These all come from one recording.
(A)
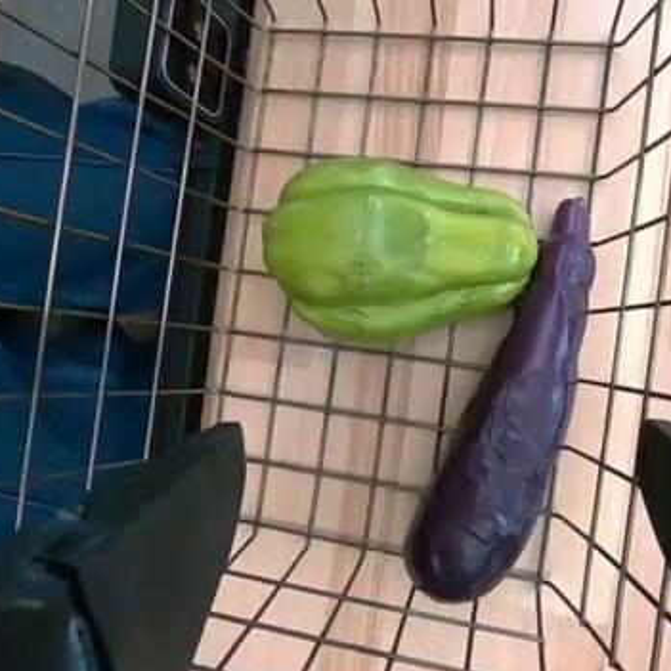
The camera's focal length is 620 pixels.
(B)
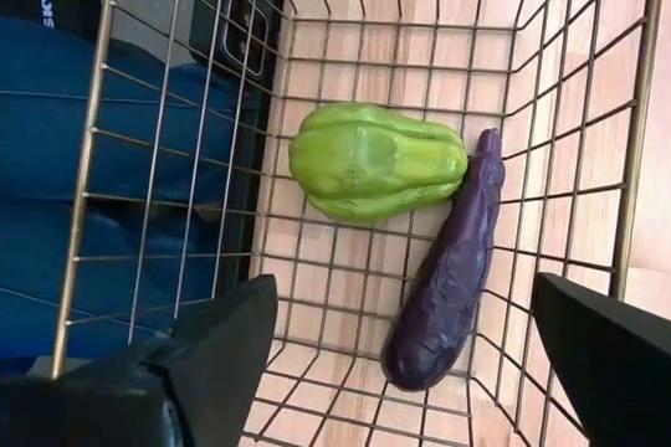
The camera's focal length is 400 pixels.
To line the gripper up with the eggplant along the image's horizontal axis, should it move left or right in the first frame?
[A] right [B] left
A
